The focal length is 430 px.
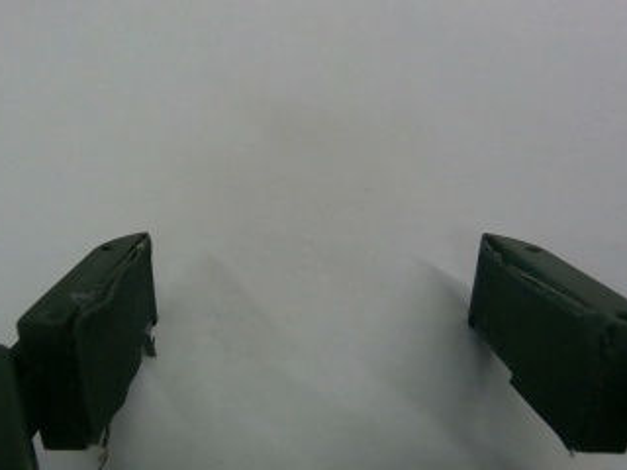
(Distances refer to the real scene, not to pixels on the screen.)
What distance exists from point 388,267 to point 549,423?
0.168ft

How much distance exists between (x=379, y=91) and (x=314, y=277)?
0.073 metres

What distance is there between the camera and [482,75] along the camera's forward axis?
153 millimetres

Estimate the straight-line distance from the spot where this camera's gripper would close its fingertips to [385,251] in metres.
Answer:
0.020

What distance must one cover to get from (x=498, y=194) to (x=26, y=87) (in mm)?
154

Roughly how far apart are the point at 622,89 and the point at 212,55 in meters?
0.143

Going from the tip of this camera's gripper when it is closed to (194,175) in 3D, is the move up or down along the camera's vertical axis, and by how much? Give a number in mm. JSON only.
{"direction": "up", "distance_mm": 24}

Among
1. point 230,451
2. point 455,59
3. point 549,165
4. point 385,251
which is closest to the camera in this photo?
point 230,451

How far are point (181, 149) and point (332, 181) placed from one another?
0.046 meters

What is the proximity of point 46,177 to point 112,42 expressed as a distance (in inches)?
2.40

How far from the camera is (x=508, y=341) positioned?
0.257ft

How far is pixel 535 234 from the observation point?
4.78 inches

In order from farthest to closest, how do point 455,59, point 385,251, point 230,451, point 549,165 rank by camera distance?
1. point 455,59
2. point 549,165
3. point 385,251
4. point 230,451

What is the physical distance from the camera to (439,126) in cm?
13.9

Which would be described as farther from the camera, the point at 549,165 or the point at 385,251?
the point at 549,165

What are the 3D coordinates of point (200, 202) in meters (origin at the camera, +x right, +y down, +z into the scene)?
(-0.032, -0.009, 0.117)

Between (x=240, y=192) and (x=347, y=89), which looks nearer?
(x=240, y=192)

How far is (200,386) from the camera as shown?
94 mm

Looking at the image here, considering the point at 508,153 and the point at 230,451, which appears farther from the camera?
the point at 508,153

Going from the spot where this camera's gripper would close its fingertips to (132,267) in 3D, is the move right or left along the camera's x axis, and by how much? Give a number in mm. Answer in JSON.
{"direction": "left", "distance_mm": 32}

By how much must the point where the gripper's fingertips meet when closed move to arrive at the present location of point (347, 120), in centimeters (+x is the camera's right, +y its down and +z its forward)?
(1.2, -4.3, 2.5)

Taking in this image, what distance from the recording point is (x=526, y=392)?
0.243 ft

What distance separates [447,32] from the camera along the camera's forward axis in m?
0.164

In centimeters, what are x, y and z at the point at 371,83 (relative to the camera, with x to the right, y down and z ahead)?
(1.9, -5.2, 14.7)

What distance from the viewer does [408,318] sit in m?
0.106

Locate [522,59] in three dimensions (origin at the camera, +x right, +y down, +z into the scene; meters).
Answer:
(0.075, -0.063, 0.160)

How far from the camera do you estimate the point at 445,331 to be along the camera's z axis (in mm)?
105
